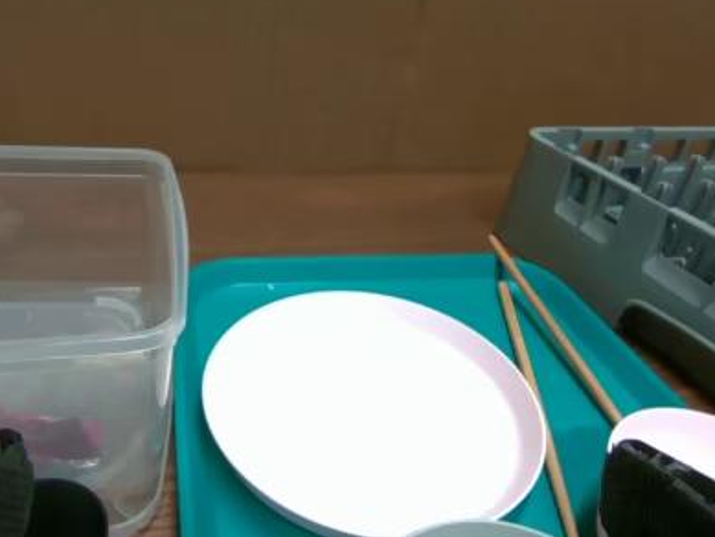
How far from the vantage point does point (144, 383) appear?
0.224 meters

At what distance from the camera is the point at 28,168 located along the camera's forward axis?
1.084ft

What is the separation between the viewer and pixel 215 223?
20.14 inches

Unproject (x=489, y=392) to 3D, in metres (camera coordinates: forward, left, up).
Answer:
(0.363, -0.078, -0.074)

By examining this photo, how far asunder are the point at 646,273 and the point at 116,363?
37.2cm

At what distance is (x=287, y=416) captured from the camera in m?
0.325

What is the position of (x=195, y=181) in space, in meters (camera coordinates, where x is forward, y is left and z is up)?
(0.577, 0.160, 0.086)

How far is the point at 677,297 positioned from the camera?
42.1 cm

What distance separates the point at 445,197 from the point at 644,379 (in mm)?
292

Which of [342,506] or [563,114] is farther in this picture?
[563,114]

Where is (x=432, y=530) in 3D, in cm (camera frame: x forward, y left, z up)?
(22.6, -2.8, -9.7)

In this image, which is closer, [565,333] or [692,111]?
[565,333]

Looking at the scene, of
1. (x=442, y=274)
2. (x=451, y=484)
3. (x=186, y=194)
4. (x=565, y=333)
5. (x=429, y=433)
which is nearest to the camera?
(x=451, y=484)

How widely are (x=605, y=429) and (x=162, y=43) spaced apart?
46.8cm

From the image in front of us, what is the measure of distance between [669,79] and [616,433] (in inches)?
23.31

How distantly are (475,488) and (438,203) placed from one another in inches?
14.12

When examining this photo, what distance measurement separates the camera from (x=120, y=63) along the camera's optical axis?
1.709 feet

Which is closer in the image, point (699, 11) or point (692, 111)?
point (699, 11)

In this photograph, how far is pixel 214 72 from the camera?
552 millimetres

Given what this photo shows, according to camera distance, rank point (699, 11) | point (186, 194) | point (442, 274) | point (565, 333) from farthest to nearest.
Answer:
point (699, 11) > point (186, 194) > point (442, 274) > point (565, 333)

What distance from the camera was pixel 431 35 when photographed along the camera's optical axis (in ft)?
1.982

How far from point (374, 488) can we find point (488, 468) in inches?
2.52

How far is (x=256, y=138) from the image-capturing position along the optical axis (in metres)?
0.600
